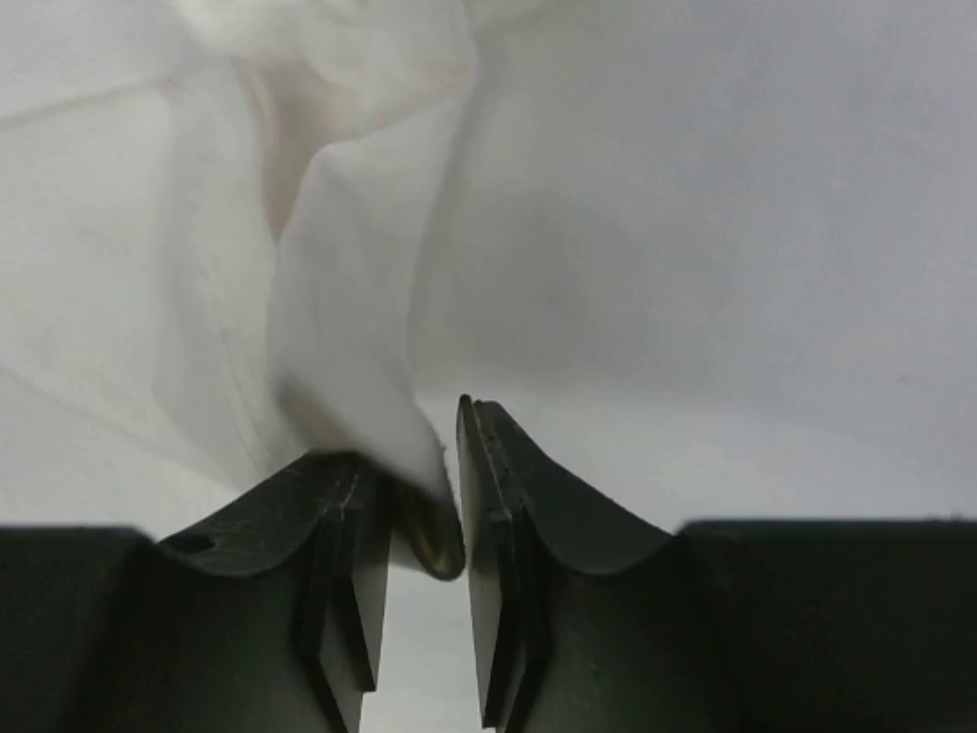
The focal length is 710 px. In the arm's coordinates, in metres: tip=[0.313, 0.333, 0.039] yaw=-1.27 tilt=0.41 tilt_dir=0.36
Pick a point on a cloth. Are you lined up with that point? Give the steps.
Cloth: pixel (243, 175)
Going straight down, the gripper lands at: (415, 404)
Gap right in the image ≈ -0.041 m
Gap up in the image ≈ 0.039 m
Image right, in the arm's axes = (cos(yaw), sin(yaw)) = (cos(-1.27), sin(-1.27)) = (0.296, -0.955)
Image up, in the arm's axes = (-sin(yaw), cos(yaw)) = (0.955, 0.296)
Move = gap right × image right + gap up × image up = -0.041 × (0.296, -0.955) + 0.039 × (0.955, 0.296) = (0.025, 0.051) m
Goal = tip + move = (0.313, 0.333) + (0.025, 0.051) = (0.338, 0.384) m
Length of the move = √(0.025² + 0.051²) = 0.057 m
Lined up (within 0.02 m)? 0.057 ≥ 0.02, so no
